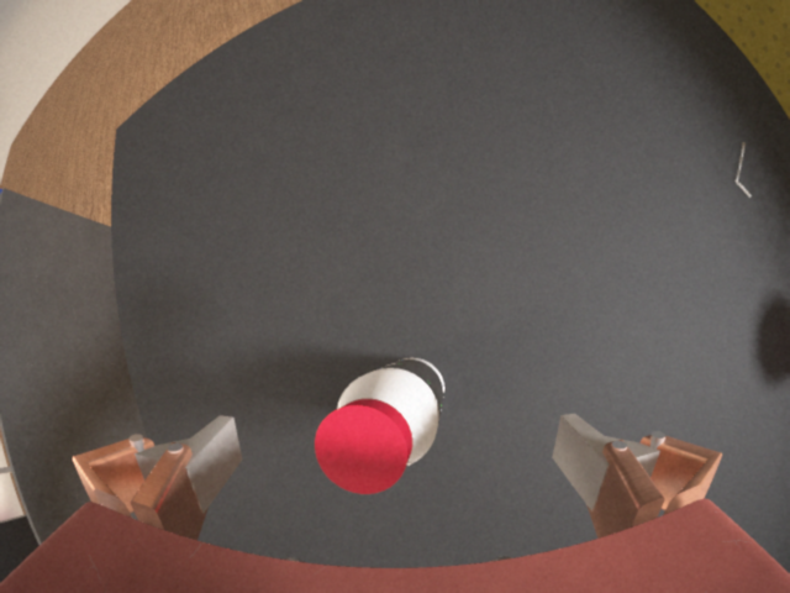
> Determine the left-right offset of the hex key seen at (x=738, y=171) from the fingertips. Answer in centimeters.
32.6 cm to the right
> Determine the left-right offset of the bottle seen at (x=377, y=429) from the fingertips. Answer in centimeters.
0.6 cm to the left
> Determine the left-right offset of the point at (x=705, y=83) from the fingertips. Answer in centimeters.
33.4 cm to the right
> Determine the left-right offset of the point at (x=503, y=395) from the fingertips. Answer in centimeters.
7.1 cm to the right
> Determine the left-right offset of the point at (x=694, y=435) from the fingertips. Answer in centimeters.
23.7 cm to the right
> tcp to the hex key seen at (x=738, y=171) along the approach axis, how far
Answer in centimeters.
Approximately 11.2 cm
> vertical distance from gripper axis to the bottle seen at (x=377, y=429) (gripper frame), in centimeters?
0.7 cm up
> How much more must the gripper move forward for its fingers to be level with the point at (x=705, y=83), in centimeters?
Approximately 14.2 cm
